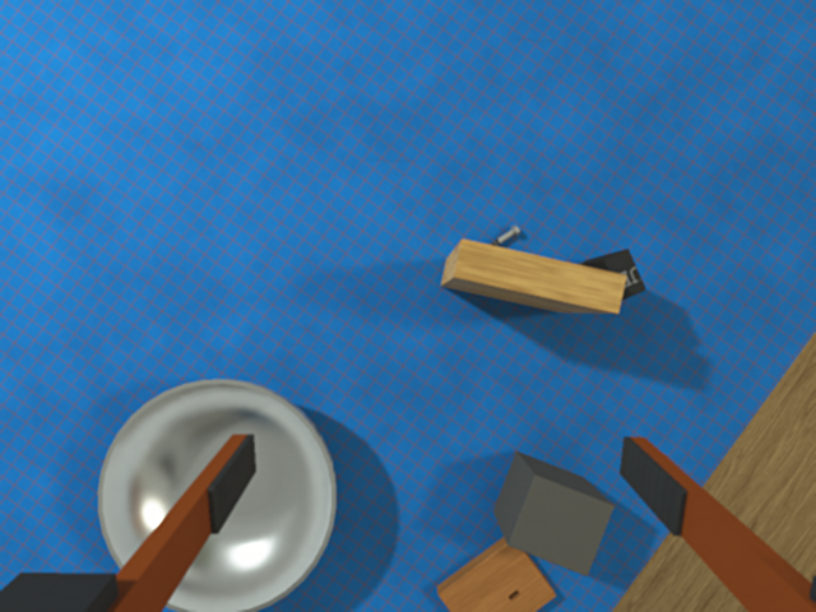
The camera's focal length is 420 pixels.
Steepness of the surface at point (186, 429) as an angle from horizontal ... 32 deg
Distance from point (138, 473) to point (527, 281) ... 298mm
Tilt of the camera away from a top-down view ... 1 deg
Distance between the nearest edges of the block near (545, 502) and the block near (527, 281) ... 111mm
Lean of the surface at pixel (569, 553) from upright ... 90 deg
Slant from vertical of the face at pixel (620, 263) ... 90 deg
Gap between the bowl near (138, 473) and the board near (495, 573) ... 98mm
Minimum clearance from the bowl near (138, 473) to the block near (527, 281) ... 129mm
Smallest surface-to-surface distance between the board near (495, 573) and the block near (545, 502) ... 9mm
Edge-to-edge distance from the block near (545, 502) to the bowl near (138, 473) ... 115mm
